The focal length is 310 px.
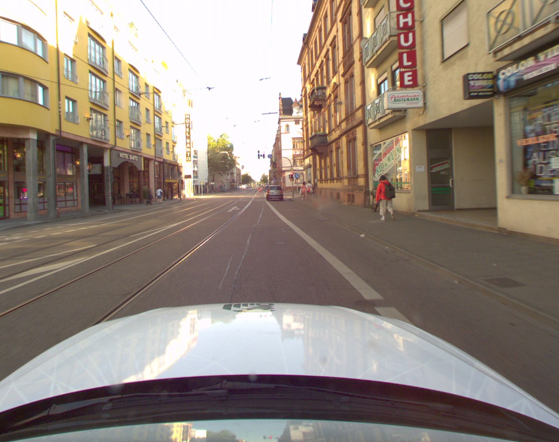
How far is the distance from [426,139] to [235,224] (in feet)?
26.7

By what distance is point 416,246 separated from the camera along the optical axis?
7.77 metres

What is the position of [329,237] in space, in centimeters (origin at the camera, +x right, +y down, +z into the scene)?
(146, 45, 999)

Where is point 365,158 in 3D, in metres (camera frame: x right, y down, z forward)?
(4.45, -3.30, 16.99)

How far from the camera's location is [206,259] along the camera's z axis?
290 inches

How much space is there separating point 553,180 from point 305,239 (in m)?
5.52

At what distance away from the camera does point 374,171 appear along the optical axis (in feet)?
53.9

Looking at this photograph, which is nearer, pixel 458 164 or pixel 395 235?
pixel 395 235

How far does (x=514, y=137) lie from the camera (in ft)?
25.4

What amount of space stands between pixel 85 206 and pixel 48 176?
343cm

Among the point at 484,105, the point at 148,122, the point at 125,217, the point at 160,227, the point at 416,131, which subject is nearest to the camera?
the point at 484,105

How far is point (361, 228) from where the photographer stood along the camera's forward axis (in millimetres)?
10812

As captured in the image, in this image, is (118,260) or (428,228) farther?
(428,228)

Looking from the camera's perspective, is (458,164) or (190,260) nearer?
(190,260)

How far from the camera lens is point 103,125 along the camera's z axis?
75.9 feet

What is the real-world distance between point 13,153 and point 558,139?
80.0 ft

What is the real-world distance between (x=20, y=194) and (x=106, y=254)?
50.3 ft

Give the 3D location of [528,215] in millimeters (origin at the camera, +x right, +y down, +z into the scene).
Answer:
(5232, -172, 7369)

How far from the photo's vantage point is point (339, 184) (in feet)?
76.5

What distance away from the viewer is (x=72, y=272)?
657 cm

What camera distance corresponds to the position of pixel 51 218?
1729 cm

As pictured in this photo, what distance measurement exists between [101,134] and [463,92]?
2315cm

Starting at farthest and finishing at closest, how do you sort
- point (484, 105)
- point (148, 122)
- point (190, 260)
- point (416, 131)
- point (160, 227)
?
point (148, 122) → point (160, 227) → point (416, 131) → point (484, 105) → point (190, 260)
